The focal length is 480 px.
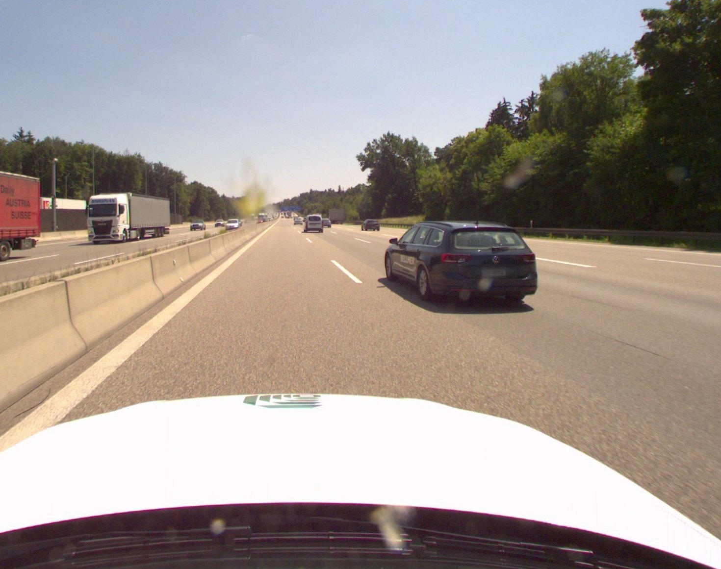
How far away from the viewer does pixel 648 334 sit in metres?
6.80

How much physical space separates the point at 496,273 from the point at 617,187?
118 ft

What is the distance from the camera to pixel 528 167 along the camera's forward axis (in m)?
49.6

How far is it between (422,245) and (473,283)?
7.94ft

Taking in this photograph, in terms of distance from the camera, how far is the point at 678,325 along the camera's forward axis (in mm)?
7458

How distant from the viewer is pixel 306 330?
643 cm

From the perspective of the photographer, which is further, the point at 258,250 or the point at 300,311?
the point at 258,250

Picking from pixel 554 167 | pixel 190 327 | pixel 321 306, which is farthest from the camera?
pixel 554 167

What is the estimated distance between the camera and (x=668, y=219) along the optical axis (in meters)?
34.3

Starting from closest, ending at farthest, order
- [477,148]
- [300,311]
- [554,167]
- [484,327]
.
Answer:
[484,327] < [300,311] < [554,167] < [477,148]

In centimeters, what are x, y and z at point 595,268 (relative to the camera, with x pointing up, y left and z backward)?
(54, -640, -1487)

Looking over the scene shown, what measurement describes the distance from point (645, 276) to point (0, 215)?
2340cm

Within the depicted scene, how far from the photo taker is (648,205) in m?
35.3

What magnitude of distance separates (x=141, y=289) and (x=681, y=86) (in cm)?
3526

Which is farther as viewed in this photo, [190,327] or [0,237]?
[0,237]

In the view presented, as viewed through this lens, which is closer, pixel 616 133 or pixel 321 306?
pixel 321 306

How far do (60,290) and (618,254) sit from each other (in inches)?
798

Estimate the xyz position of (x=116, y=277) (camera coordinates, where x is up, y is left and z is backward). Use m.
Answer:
(0.08, 3.62, -6.60)

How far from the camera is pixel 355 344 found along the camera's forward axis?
585 cm

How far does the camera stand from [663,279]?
41.5ft

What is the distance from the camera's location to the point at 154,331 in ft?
20.1

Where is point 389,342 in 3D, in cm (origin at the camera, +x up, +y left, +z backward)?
(-66, -28, -601)

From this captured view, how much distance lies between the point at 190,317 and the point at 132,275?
1.37 meters
